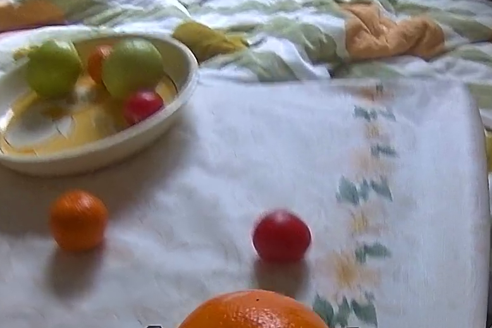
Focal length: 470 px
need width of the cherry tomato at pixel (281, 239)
Around 3.2 centimetres across.
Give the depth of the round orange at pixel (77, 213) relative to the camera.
I'd say 26.0 centimetres.
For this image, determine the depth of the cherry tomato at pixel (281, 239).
Roughly 25.5 centimetres.
